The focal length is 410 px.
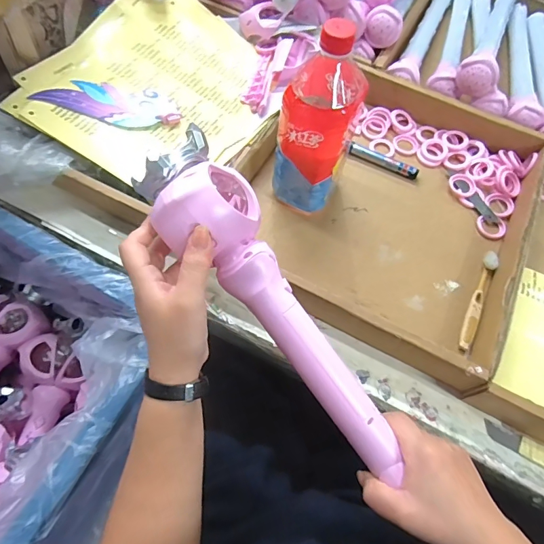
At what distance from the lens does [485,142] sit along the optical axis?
589mm

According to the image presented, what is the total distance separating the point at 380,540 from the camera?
402 millimetres

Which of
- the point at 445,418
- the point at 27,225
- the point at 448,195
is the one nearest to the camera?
the point at 445,418

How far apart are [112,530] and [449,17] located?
881 mm

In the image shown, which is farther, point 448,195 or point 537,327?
point 448,195

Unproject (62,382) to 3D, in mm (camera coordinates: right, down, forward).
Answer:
(-299, 157, 583)

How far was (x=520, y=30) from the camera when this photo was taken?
2.307 feet

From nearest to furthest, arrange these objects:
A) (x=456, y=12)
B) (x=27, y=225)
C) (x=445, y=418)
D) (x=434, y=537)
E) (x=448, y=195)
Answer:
(x=434, y=537) → (x=445, y=418) → (x=27, y=225) → (x=448, y=195) → (x=456, y=12)

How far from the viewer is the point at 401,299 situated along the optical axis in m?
0.490

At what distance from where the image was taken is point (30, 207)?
508mm

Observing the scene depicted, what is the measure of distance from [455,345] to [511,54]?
54.1 cm

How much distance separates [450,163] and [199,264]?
44.0cm

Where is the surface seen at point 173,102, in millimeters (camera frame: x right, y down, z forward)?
(-130, -224, 539)

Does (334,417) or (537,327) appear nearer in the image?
(334,417)

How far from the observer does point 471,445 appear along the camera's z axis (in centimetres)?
42.5

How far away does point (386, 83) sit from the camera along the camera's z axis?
0.600 metres

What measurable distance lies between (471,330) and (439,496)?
21.1cm

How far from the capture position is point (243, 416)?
52.1 centimetres

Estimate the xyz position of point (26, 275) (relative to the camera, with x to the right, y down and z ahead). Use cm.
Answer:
(-30.2, 0.5, 50.4)

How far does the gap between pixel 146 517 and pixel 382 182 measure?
47.0cm

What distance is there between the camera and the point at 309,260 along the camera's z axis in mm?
509

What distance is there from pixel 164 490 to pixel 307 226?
340 mm

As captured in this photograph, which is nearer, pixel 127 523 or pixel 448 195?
pixel 127 523
